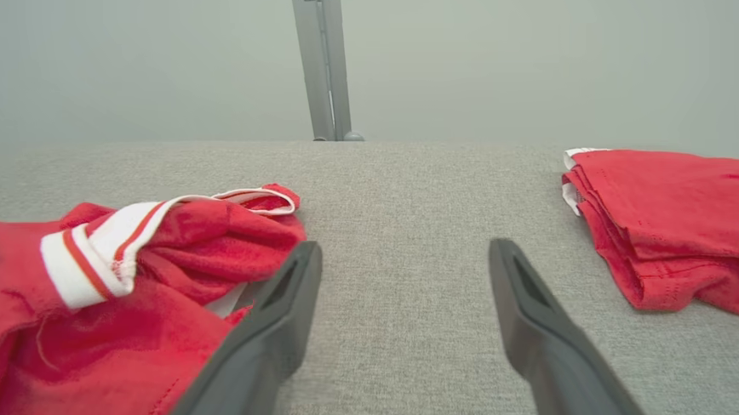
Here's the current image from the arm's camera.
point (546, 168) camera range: 0.368 m
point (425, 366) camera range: 0.213 m
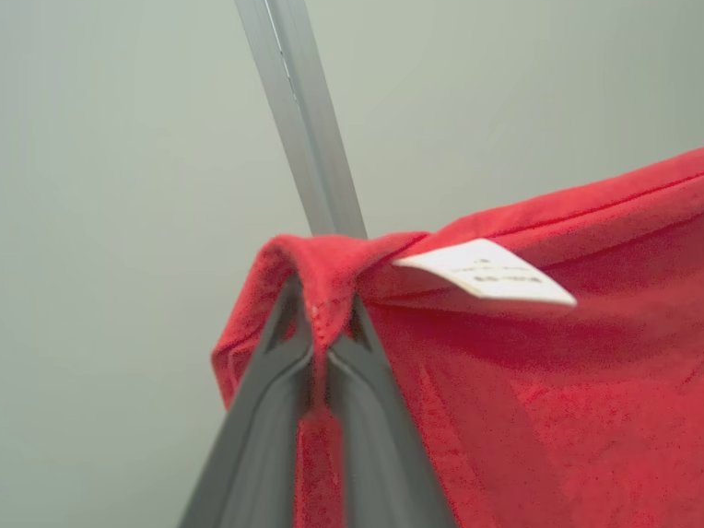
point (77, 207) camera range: 0.345 m
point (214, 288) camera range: 0.426 m
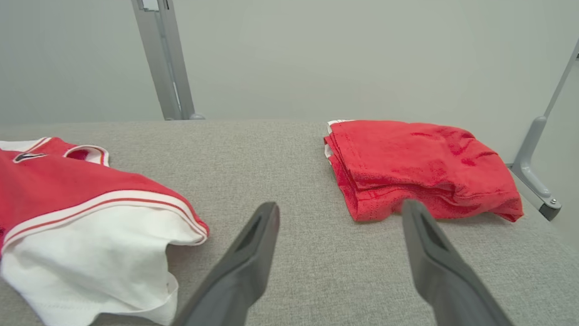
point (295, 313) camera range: 0.203 m
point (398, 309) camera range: 0.203 m
